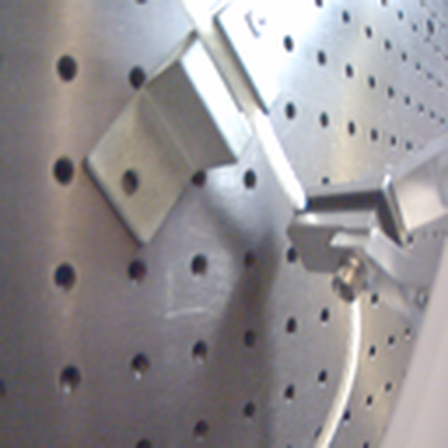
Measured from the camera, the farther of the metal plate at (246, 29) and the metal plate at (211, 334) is the metal plate at (211, 334).
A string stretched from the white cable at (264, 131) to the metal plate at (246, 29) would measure 3 centimetres.
